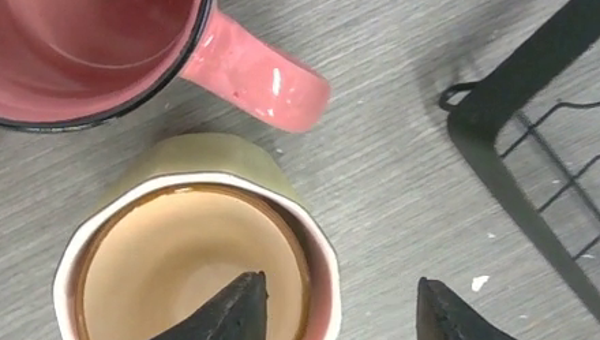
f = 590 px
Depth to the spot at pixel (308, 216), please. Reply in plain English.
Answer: 17.3 centimetres or so.
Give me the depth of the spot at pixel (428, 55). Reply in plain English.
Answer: The camera is 27.9 centimetres from the spot at pixel (428, 55).
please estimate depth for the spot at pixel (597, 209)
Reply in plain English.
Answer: Estimated at 28.4 centimetres.
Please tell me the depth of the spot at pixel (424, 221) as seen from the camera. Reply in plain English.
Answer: Depth: 29.9 centimetres.
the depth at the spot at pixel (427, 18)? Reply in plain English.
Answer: Roughly 27.5 centimetres.
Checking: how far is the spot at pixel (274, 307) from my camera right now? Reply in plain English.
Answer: About 17.0 centimetres from the camera.
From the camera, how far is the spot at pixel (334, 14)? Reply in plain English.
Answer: I'd say 27.0 centimetres.
